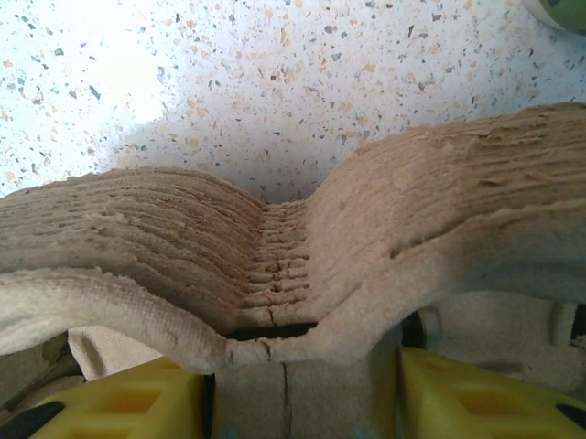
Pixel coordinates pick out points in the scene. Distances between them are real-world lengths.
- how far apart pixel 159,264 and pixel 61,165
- approx 12 cm
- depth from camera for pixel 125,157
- Looks like 16 cm.
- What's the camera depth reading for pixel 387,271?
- Maybe 6 cm.
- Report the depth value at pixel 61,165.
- 16 cm.
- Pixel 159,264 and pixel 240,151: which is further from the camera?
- It's pixel 240,151.
